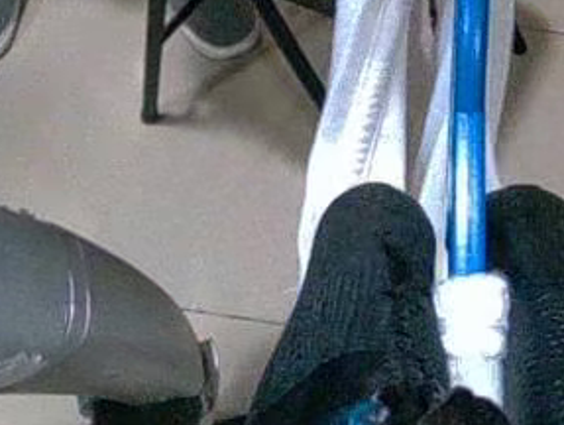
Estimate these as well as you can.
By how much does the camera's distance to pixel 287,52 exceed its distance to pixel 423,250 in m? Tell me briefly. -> Seen from the camera, pixel 287,52 lies further off than pixel 423,250 by about 0.814 m.
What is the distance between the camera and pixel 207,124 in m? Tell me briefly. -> From where the picture was taken, pixel 207,124 is about 1.172 m away.
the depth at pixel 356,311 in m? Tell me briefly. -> Pixel 356,311 sits 0.071 m from the camera.
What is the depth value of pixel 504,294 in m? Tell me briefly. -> The z-distance from the camera to pixel 504,294 is 0.077 m.
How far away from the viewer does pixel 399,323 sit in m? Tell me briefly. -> Measured from the camera, pixel 399,323 is 0.070 m away.
